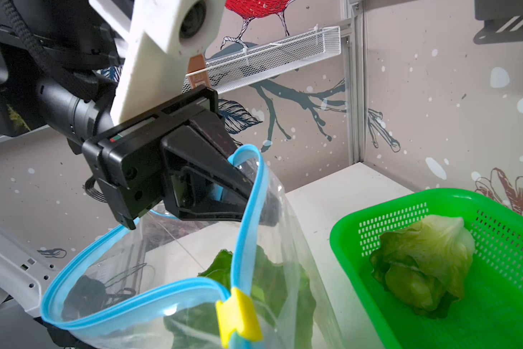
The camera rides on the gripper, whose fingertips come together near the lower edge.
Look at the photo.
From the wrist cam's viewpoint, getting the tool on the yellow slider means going up.
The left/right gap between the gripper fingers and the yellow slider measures 0.3 inches left.
